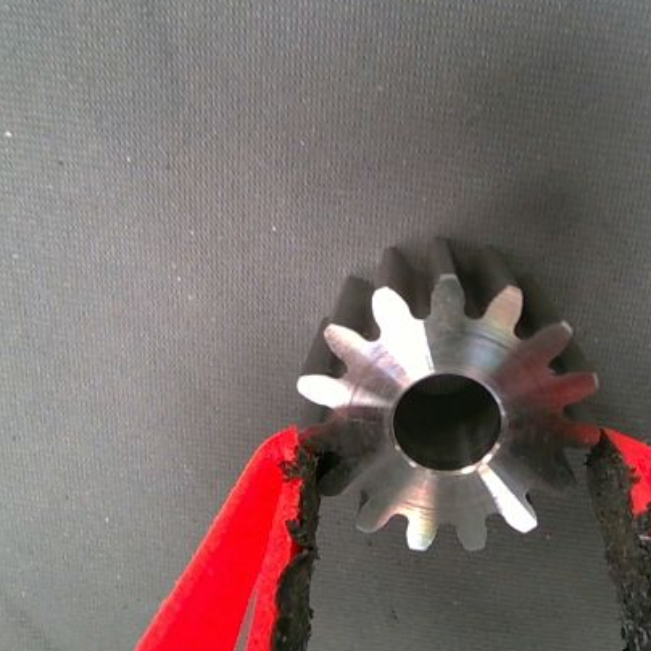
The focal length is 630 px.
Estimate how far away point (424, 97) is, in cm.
9.5
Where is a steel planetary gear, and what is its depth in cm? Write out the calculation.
Pixel: (447, 424)
Endpoints: (338, 304), (528, 490)
Size in the image = √((528 - 338)² + (490 - 304)²) = 266 px
True size ≈ 3.8 cm
Depth = focal length × true size / size in the image = 630 × 3.8 / 266 = 9.0 cm
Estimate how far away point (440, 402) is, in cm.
9.0
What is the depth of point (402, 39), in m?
0.093
